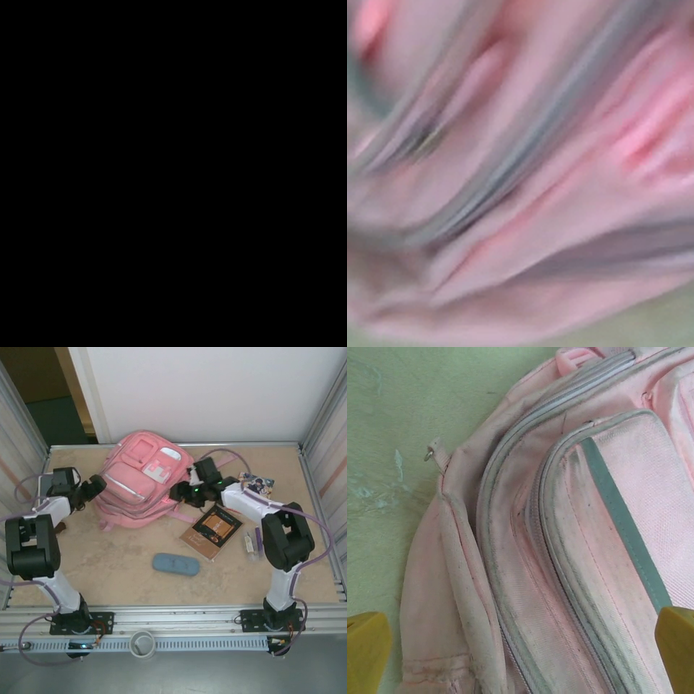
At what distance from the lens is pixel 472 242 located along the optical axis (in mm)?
217

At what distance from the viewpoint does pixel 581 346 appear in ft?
0.772

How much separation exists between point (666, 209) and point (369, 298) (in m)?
0.141

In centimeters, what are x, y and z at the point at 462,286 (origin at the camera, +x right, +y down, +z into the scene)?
(-2.0, 3.9, 22.8)

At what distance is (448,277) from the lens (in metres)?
0.233

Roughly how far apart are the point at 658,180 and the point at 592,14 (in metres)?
0.046

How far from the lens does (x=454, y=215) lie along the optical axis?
214 millimetres

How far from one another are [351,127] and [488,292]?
0.244 ft

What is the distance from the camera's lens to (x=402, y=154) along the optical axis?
22.1 cm

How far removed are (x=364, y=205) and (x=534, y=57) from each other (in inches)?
3.88

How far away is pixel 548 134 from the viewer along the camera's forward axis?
0.182m

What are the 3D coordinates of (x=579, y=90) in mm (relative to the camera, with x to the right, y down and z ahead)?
(16, -22, 173)

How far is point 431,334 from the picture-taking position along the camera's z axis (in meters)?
0.257

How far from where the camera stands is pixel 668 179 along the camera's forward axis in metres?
0.167

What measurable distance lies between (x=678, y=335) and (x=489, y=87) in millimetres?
99

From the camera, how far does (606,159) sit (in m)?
0.175

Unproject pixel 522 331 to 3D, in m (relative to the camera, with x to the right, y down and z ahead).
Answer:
(0.001, 0.055, 0.226)
